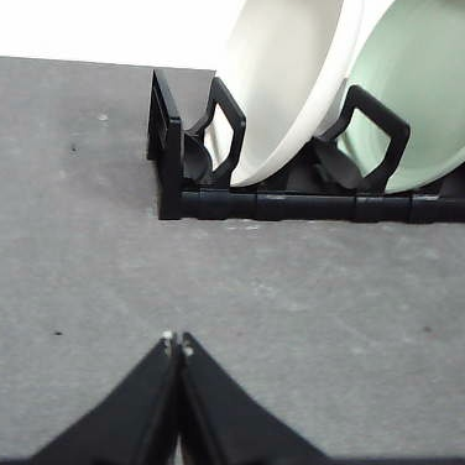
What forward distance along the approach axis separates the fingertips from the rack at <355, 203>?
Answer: About 12.2 in along the axis.
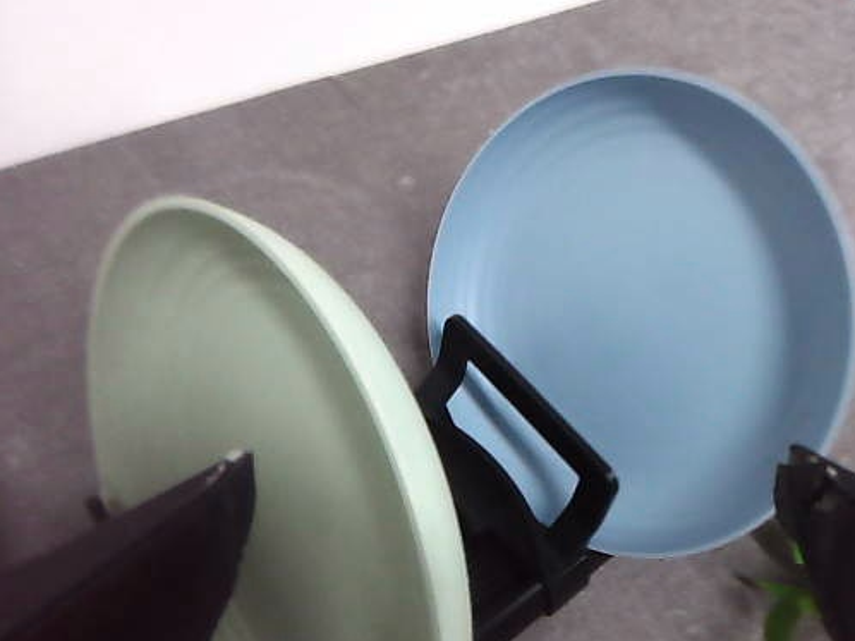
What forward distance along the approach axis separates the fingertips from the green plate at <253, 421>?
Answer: About 4.0 in along the axis.
